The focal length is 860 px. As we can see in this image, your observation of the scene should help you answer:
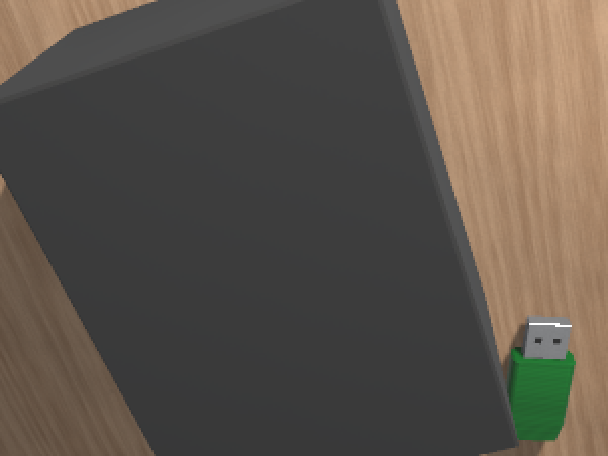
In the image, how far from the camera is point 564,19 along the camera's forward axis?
21.2 cm

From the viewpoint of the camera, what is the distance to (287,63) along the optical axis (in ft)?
0.504

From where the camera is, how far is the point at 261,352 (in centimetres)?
18.1

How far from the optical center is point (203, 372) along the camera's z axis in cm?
18.4

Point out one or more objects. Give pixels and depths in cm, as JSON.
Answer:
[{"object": "box", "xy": [261, 231], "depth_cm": 16.8}, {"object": "USB stick", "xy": [540, 378], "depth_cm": 24.8}]

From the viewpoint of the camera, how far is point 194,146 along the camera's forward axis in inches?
6.37
